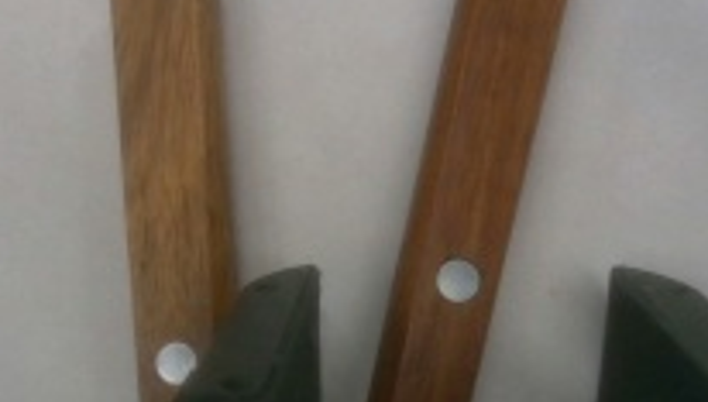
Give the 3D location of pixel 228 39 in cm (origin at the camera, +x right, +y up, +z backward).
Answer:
(-2.0, 2.6, -12.6)

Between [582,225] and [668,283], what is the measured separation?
1.02 inches

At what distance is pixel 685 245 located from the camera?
0.356ft

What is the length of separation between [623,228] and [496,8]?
37 mm

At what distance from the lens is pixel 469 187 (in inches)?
4.09

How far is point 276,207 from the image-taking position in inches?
4.69

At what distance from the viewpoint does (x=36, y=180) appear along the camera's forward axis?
126mm

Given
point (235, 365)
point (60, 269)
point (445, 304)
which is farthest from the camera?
point (60, 269)

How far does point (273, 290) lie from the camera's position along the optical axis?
9.9 cm

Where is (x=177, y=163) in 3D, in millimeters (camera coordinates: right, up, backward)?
(-26, 5, -111)

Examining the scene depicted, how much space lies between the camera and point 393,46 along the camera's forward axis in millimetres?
122

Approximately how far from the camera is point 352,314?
0.114 meters

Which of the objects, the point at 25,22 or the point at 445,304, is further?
the point at 25,22

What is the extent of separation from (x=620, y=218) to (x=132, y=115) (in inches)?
2.93

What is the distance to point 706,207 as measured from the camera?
0.359 feet

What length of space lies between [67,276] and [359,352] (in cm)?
4.9

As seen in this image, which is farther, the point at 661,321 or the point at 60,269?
the point at 60,269

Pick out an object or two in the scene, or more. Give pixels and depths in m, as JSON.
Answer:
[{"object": "shorter handle", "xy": [173, 170], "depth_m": 0.111}, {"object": "longer handle", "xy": [465, 221], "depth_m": 0.103}]
